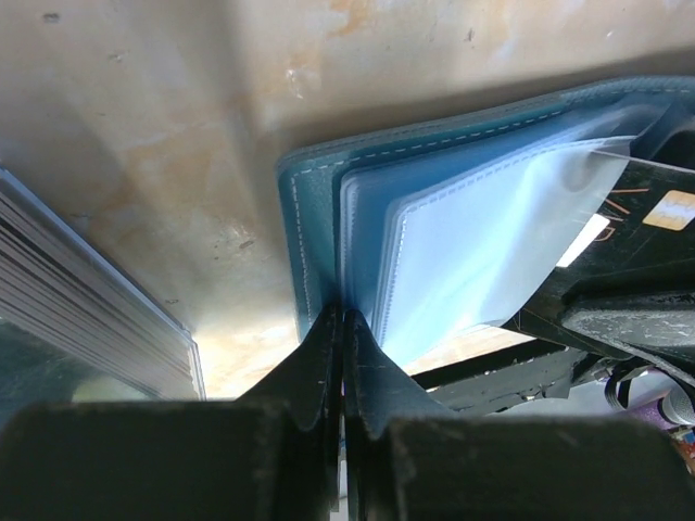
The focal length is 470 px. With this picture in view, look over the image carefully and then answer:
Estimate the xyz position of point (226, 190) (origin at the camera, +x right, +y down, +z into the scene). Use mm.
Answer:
(-24, -14, 94)

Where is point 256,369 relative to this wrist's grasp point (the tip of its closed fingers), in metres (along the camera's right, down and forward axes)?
(-0.033, 0.023, 0.031)

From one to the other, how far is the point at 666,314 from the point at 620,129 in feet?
0.168

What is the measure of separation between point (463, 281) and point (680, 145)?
5.9 cm

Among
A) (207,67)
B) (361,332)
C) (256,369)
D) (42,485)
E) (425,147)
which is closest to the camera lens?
(42,485)

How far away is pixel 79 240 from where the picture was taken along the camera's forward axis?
8.9 cm

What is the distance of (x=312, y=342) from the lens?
0.109 meters

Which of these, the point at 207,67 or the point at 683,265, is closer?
the point at 207,67

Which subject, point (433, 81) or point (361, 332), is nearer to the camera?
point (433, 81)

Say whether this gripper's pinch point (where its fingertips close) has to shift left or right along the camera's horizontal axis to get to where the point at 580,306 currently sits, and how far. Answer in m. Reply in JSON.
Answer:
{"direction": "right", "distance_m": 0.069}

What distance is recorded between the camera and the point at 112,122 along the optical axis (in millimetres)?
74

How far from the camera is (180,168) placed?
86mm

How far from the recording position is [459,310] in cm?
14.9

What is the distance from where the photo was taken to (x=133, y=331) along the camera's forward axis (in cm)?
10.3

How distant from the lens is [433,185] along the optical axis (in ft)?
0.307

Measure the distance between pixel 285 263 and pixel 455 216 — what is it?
0.149 ft

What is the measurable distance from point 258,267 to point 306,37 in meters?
0.063

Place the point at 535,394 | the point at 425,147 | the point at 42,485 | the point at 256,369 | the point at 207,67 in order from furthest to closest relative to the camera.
the point at 535,394, the point at 256,369, the point at 425,147, the point at 207,67, the point at 42,485

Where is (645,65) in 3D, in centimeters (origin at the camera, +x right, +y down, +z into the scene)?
(6.3, -4.1, 9.9)

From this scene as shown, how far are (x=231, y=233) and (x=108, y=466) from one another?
0.259ft

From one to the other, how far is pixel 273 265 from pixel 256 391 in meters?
0.046

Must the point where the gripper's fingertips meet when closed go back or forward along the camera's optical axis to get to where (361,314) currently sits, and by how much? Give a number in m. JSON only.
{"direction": "back", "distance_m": 0.023}

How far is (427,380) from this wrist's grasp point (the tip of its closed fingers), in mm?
143

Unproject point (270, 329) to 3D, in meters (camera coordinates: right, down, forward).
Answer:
(-0.025, 0.023, 0.153)

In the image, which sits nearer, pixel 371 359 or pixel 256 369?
pixel 371 359

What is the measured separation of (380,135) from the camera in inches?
3.57

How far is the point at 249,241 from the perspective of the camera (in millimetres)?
110
